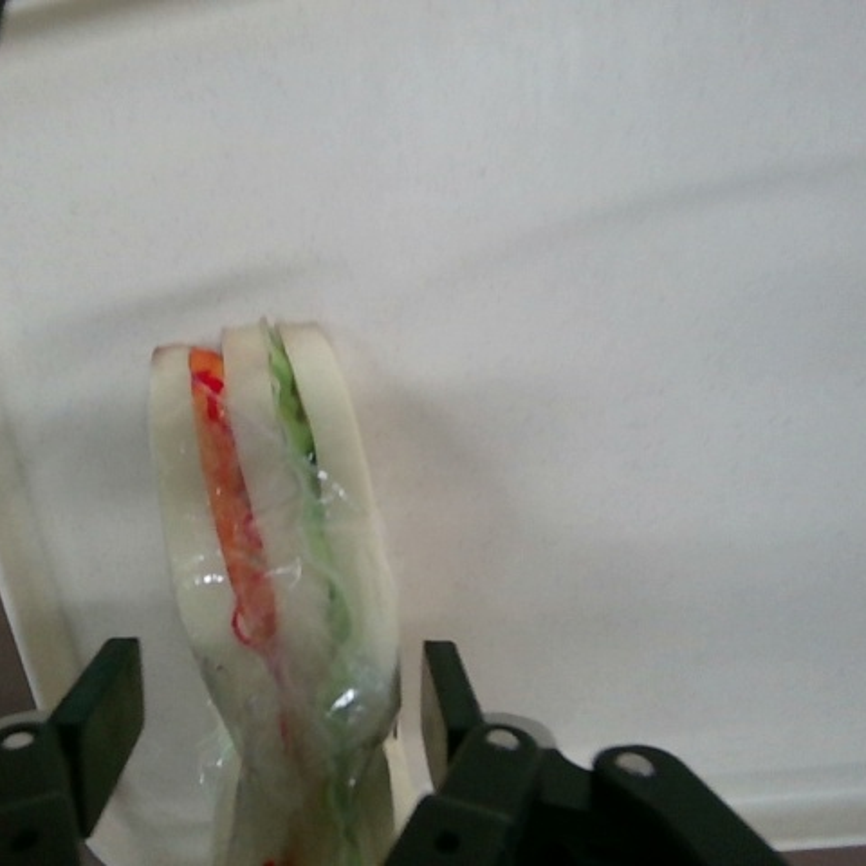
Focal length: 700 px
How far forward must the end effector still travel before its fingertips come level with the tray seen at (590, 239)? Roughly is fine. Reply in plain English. The forward distance from the fingertips along the approach axis to the tray seen at (590, 239) is 3 centimetres.
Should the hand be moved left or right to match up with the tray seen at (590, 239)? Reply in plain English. The tray seen at (590, 239) is positioned to the gripper's right.
